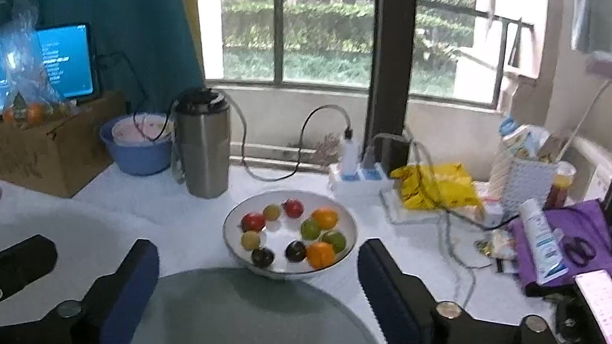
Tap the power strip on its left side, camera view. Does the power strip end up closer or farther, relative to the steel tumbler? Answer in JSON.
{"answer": "farther"}

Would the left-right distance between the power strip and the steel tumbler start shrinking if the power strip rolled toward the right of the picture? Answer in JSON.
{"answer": "no"}

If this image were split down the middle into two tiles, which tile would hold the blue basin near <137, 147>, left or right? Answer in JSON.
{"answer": "left"}

